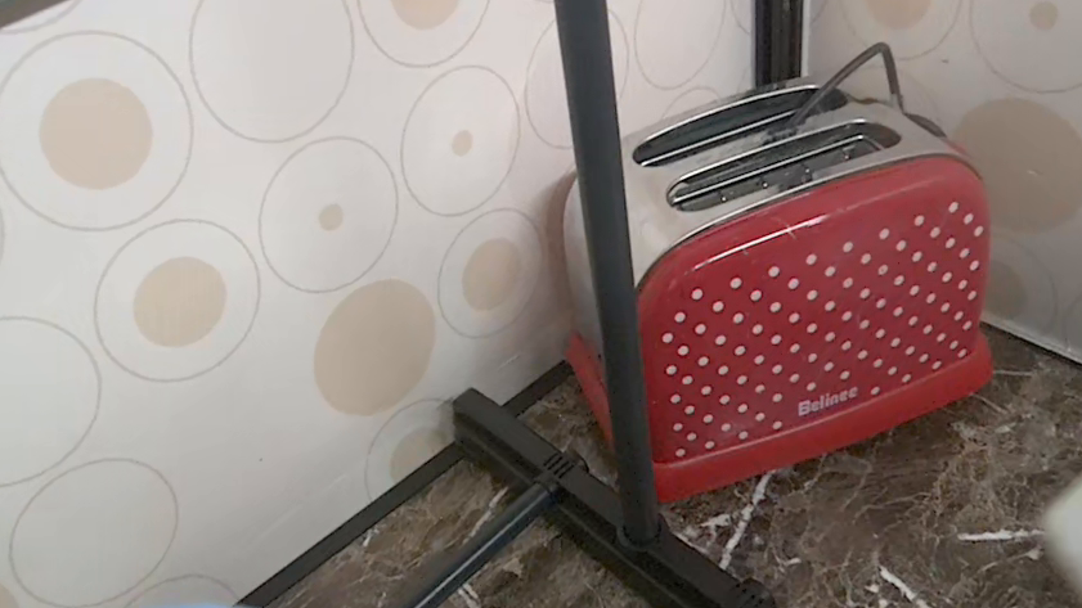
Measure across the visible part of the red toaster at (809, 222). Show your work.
Actual size: about 24.0 cm
Edge pixels: (795, 84), (832, 448)
Size in the image = sqrt((832 - 795)^2 + (448 - 84)^2) = 366 px
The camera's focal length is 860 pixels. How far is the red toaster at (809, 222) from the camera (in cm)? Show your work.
Depth = focal length * actual size / size in the image = 860 * 24.0 / 366 = 56.4 cm
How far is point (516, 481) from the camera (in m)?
0.64
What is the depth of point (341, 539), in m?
0.68
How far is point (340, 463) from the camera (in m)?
0.68
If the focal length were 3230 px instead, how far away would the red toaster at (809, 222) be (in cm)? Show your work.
Depth = focal length * actual size / size in the image = 3230 * 24.0 / 366 = 211.8 cm
